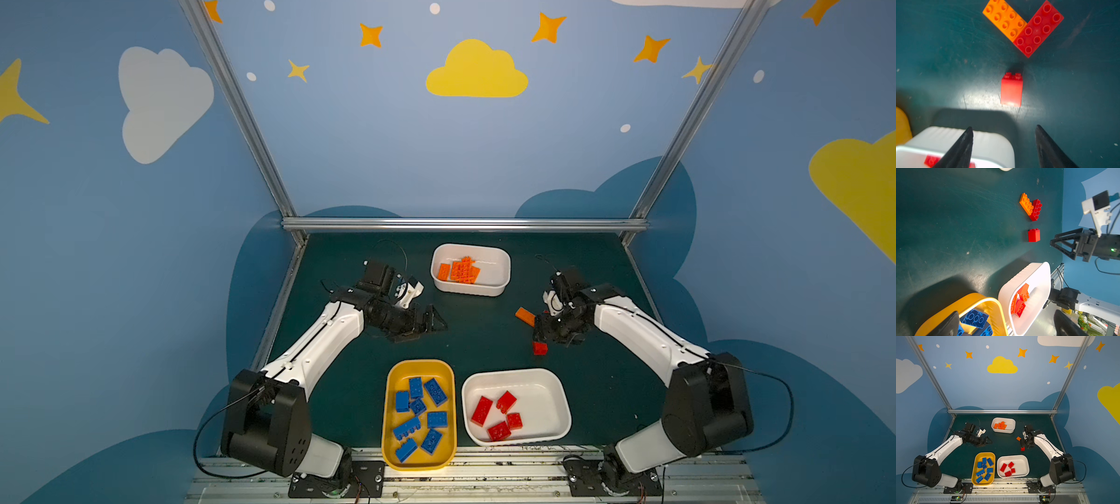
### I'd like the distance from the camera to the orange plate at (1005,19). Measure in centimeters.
Approx. 13.2 centimeters.

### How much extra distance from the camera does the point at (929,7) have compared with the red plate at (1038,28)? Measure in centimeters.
Approx. 2.3 centimeters.

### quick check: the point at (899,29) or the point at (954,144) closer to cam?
The point at (954,144).

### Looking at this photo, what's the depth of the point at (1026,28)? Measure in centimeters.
Approx. 12.3 centimeters.

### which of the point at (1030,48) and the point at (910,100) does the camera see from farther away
The point at (910,100).

